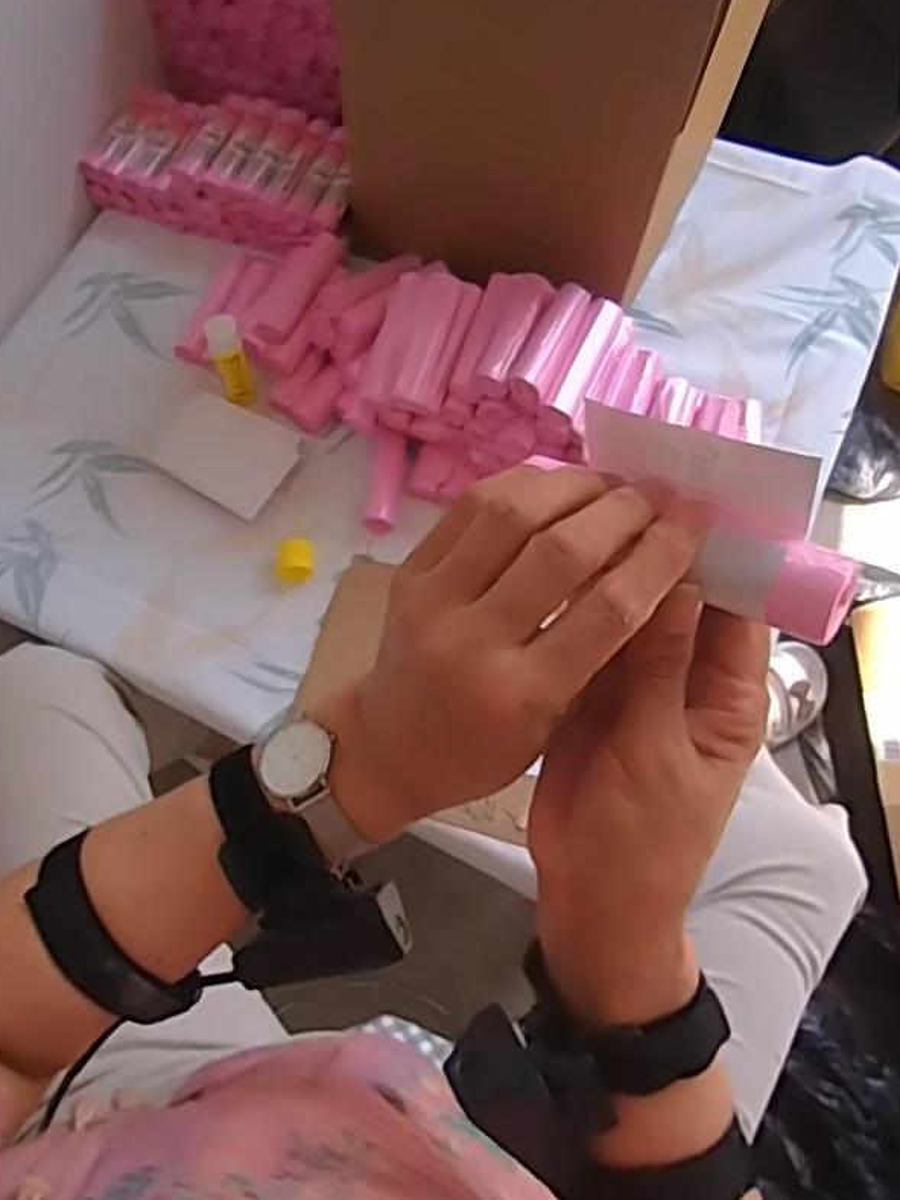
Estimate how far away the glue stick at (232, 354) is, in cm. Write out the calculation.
Edges: (216, 314), (245, 406)
Physical span ~ 8.7 cm
Span in pixels = sqrt((245 - 216)**2 + (406 - 314)**2) = 96 px
Focal length ~ 870 px
Depth = focal length * physical span / span in pixels = 870 * 8.7 / 96 = 78.8 cm
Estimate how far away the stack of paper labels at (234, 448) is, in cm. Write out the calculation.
Edges: (169, 417), (281, 482)
Physical span ~ 11.9 cm
Span in pixels = sqrt((281 - 169)**2 + (482 - 417)**2) = 129 px
Depth = focal length * physical span / span in pixels = 870 * 11.9 / 129 = 80.3 cm
